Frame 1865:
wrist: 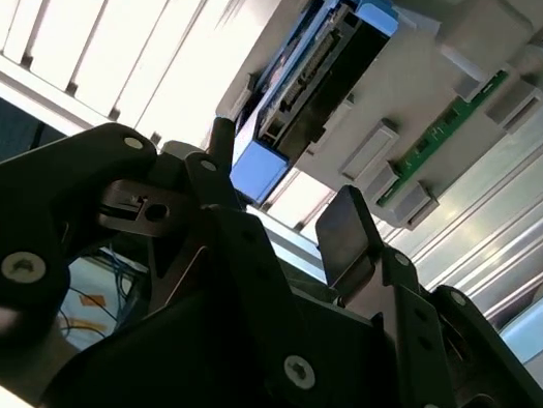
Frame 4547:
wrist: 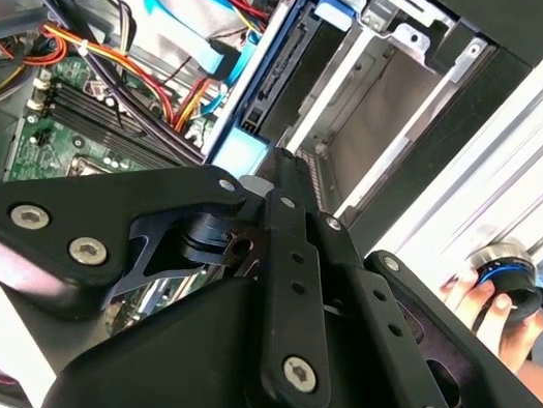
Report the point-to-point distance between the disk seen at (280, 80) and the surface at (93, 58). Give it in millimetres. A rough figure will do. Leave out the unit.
138
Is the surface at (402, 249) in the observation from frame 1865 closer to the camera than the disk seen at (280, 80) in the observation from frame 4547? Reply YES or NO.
NO
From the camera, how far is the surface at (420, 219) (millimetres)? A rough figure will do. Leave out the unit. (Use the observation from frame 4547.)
421
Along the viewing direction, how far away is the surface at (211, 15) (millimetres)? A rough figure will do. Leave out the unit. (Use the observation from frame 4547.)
324
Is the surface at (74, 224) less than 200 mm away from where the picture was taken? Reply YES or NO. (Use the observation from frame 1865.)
YES
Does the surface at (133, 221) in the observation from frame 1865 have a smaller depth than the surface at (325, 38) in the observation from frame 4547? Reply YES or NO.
YES
